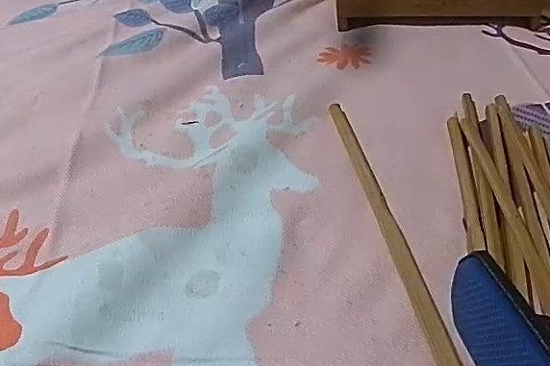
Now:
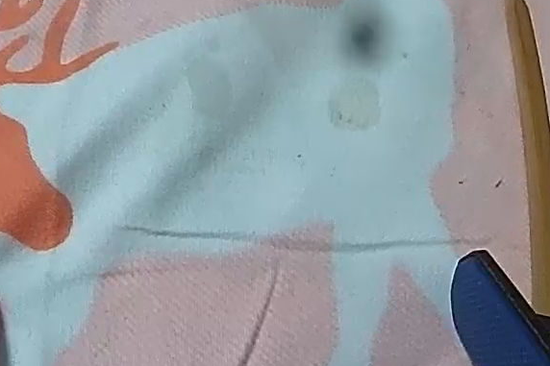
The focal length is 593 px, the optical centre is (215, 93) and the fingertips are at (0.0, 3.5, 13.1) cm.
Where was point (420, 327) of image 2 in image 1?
out of view
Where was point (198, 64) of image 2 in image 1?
[105, 262]
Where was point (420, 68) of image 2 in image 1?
[253, 261]
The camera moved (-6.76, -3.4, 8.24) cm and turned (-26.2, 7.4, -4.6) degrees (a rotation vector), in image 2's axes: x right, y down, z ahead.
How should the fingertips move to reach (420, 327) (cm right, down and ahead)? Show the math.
Match in image 1: out of view, so can't triangulate
Depth ≈ 10.9 cm
Right of the camera ≈ 4.2 cm
Down from the camera ≈ 4.8 cm
From the fingertips = (right, down, depth) - fingertips = (4.2, 4.8, 10.9) - (0.0, 3.5, 13.1) = (4.2, 1.3, -2.2) cm
Between the fingers? maybe
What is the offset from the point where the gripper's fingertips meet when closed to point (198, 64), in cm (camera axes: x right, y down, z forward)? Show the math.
Match in image 1: (105, 262)
Lens distortion: small
Without the rotation = (105, 262) rotated by (26.2, -7.4, 4.6) degrees = (23, -27)
Shift in x = 23 - 198 = -175 px
Pixels from centre = 23 - 215 = -192 px
Depth = (focal length × move right - pixels from centre × move ahead) / shift = (593 × (-6.76) - (-192) × 8.24) / (-175) = (-4008.68 - (-1582.08)) / (-175) = -2426.6 / (-175) = 13.9 cm
Right of the camera = (x - centre x) × depth / focal length = (198 - 215) × 13.9 / 593 = -0.4 cm
Down from the camera = (y - centre y) × depth / focal length = (64 - 93) × 13.9 / 593 = -0.7 cm
From the fingertips = (right, down, depth) - fingertips = (-0.4, -0.7, 13.9) - (0.0, 3.5, 13.1) = (-0.4, -4.2, 0.8) cm
Between the fingers? no
